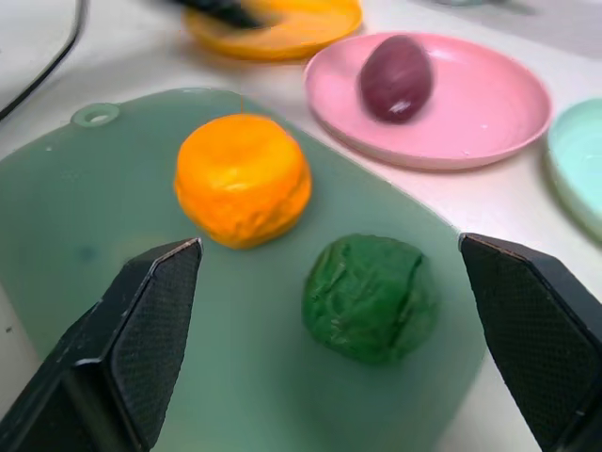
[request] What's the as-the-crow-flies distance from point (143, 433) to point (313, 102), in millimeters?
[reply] 275
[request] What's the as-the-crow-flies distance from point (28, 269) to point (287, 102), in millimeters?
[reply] 223
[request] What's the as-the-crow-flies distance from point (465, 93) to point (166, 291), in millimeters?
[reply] 325
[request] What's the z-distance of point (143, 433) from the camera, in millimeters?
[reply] 65
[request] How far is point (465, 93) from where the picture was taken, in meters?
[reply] 0.320
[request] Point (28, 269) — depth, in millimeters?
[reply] 205
